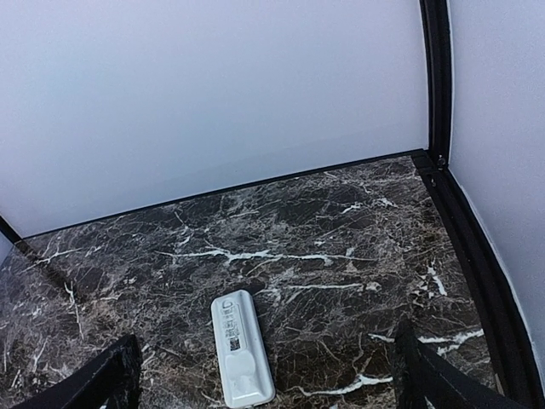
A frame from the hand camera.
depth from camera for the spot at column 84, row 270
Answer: 47.3 centimetres
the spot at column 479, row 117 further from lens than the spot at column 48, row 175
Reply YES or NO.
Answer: NO
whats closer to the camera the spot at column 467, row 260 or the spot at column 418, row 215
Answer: The spot at column 467, row 260
